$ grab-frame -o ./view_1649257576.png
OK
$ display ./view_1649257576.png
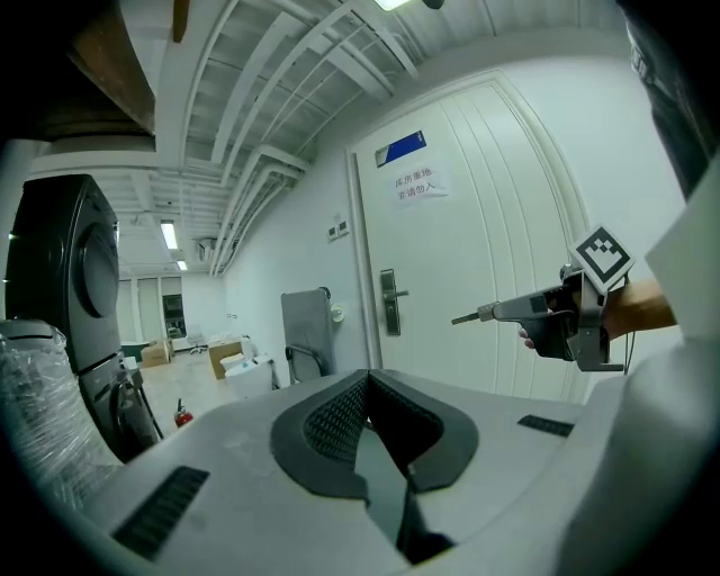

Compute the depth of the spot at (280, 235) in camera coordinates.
Roughly 169.9cm.

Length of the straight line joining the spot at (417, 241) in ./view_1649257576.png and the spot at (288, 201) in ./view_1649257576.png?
Roughly 150.8cm.

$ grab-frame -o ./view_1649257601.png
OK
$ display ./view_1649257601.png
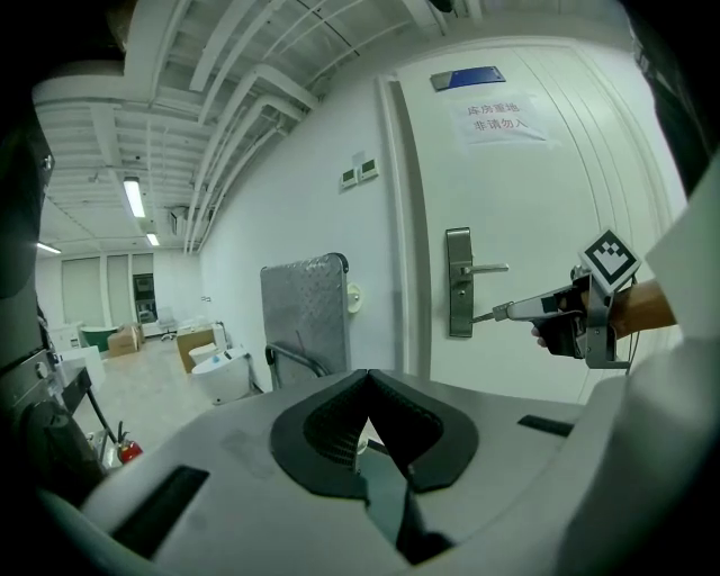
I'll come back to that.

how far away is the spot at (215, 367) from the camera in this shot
Roughly 133.0cm.

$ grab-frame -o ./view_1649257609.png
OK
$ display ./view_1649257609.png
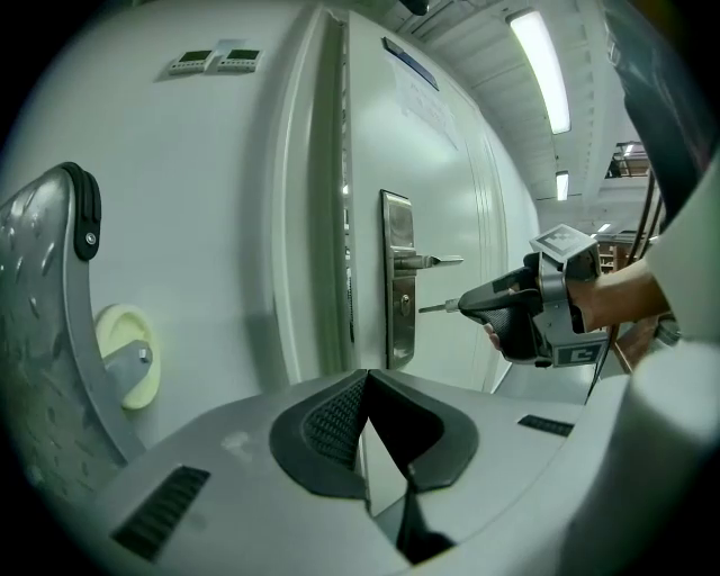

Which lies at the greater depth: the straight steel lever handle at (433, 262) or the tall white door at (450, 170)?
The tall white door.

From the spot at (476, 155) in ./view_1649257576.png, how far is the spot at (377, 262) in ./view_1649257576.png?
Roughly 68.9cm.

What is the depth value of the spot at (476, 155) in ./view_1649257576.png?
Roughly 54.1cm.

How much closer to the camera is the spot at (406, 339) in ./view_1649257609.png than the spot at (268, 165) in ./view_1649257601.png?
84.7cm.

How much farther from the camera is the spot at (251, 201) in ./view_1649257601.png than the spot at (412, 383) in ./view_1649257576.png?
125.9cm.

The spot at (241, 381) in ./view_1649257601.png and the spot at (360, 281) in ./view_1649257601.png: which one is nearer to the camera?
The spot at (360, 281) in ./view_1649257601.png.

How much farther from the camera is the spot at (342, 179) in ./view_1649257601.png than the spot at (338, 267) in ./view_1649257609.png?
48.1cm.

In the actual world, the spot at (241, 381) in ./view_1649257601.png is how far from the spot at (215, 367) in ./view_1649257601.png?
Roughly 36.8cm.

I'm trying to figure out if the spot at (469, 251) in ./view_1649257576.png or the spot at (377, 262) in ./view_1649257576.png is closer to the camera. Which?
The spot at (469, 251) in ./view_1649257576.png.

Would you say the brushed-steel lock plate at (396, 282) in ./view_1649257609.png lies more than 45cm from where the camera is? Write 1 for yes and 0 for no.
0

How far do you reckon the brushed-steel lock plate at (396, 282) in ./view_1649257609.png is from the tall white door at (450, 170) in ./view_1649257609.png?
Roughly 41.8cm.

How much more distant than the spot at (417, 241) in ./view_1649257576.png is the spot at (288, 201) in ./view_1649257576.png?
Roughly 84.7cm.

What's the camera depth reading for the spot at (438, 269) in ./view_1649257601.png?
Roughly 50.0cm.

